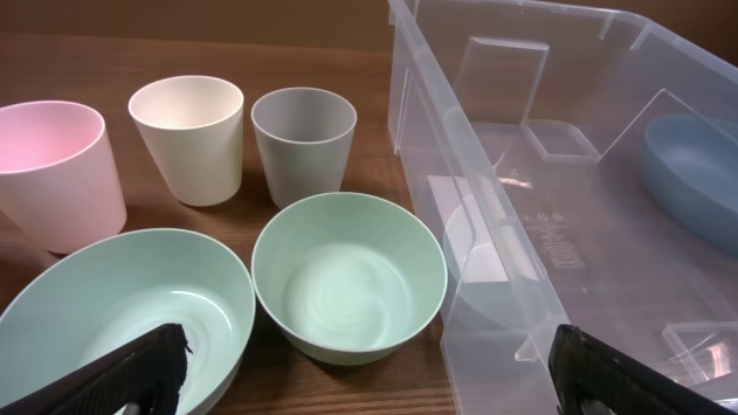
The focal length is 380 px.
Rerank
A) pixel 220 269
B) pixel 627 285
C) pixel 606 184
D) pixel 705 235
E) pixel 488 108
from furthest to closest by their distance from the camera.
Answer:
1. pixel 488 108
2. pixel 606 184
3. pixel 705 235
4. pixel 627 285
5. pixel 220 269

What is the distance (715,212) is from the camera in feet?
1.066

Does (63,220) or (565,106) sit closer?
(63,220)

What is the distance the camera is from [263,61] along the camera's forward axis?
0.516m

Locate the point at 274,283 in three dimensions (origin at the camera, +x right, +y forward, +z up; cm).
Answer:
(-6.2, 24.9, -5.0)

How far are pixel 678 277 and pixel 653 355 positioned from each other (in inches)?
3.78

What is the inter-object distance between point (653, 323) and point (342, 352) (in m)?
0.242

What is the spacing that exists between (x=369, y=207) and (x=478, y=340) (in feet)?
0.398

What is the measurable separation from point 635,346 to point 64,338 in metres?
0.361

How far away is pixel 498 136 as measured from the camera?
441mm

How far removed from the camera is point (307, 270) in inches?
10.86

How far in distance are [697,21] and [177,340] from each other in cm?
87.6

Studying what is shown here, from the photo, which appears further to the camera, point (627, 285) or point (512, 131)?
point (512, 131)

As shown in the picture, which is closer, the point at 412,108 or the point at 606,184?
the point at 412,108

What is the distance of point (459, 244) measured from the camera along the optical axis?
0.741ft

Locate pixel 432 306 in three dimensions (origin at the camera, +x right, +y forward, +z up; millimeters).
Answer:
(38, 229, -60)

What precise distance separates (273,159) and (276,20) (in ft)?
1.184

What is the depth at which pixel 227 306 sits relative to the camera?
24.0 cm

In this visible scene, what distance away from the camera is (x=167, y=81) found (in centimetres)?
28.9

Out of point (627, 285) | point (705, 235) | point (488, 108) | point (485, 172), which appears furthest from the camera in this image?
point (488, 108)

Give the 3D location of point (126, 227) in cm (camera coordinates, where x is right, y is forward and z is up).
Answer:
(-18.5, 28.9, -1.5)

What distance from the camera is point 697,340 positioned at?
27.3 cm

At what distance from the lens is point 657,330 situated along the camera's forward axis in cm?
27.5
